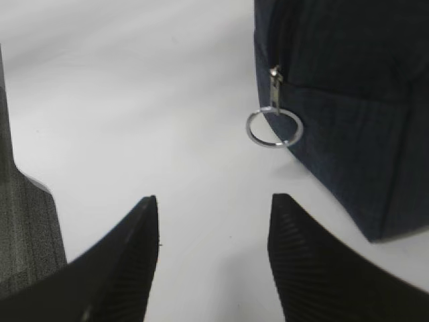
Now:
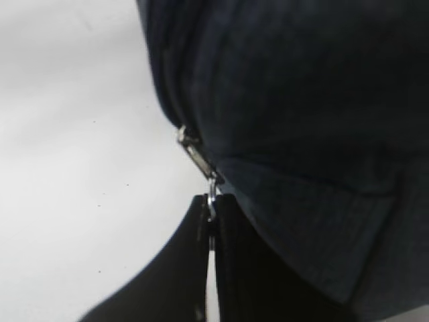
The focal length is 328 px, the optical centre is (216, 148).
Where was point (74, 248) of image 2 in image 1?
[175, 186]
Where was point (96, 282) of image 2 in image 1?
[192, 207]
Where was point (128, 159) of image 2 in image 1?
[211, 132]
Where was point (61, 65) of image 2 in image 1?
[157, 71]
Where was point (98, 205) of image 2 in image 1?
[191, 161]
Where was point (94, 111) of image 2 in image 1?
[184, 101]
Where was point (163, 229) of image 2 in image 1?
[240, 176]
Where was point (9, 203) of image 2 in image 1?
[127, 159]
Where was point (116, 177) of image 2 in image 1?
[203, 143]
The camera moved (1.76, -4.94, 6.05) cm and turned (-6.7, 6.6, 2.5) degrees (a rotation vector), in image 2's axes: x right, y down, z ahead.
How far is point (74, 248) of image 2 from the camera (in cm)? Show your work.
Same point in image 1: (175, 186)
Lens distortion: small
Corrected for the turn = (175, 186) rotated by (6.7, -6.6, -2.5) degrees = (137, 150)
Parallax in y = 150 − 248 = -98 px
Pixels from centre = 150 − 148 = 2 px
Depth = (focal length × move down − pixels from centre × move ahead) / parallax = (328 × (-4.94) − 2 × 6.05) / (-98) = (-1620.32 − 12.1) / (-98) = -1632.42 / (-98) = 16.7 cm
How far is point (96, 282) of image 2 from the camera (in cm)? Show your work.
Same point in image 1: (192, 207)
Lens distortion: small
Corrected for the turn = (192, 207) rotated by (6.7, -6.6, -2.5) degrees = (156, 170)
Parallax in y = 170 − 282 = -112 px
Pixels from centre = 170 − 148 = 22 px
Depth = (focal length × move down − pixels from centre × move ahead) / parallax = (328 × (-4.94) − 22 × 6.05) / (-112) = (-1620.32 − 133.1) / (-112) = -1753.42 / (-112) = 15.7 cm
